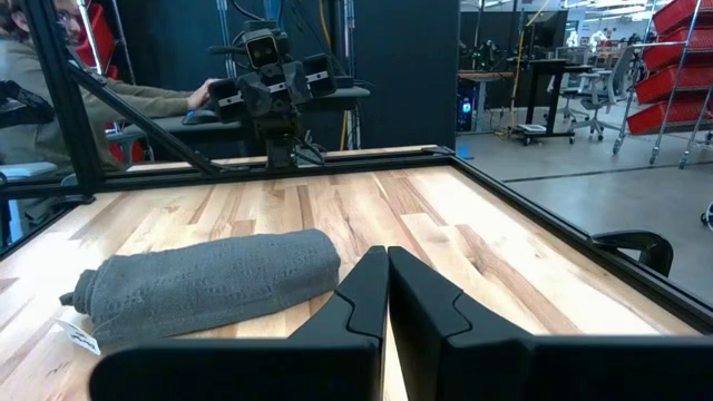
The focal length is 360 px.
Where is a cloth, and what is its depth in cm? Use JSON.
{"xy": [212, 284], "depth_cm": 34.2}
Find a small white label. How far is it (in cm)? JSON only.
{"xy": [80, 338], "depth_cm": 31.9}
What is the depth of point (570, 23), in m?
4.34
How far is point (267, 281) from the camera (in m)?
0.35
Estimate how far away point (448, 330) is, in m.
0.06
